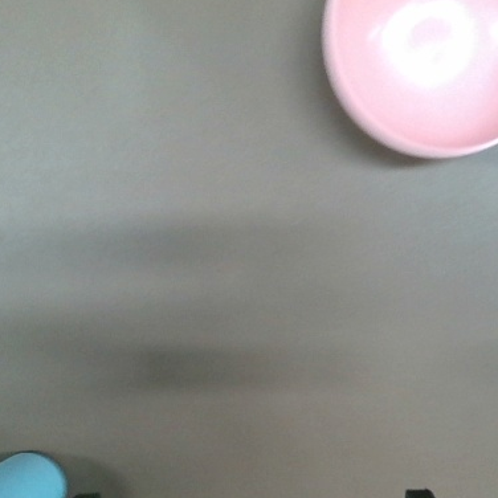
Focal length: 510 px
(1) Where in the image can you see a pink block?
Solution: The camera can't see the pink block from here.
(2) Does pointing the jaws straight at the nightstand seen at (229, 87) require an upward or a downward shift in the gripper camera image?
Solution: The camera can't see the nightstand from here.
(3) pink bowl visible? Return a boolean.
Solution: True
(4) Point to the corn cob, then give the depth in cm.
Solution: There isn't a corn cob in this view.
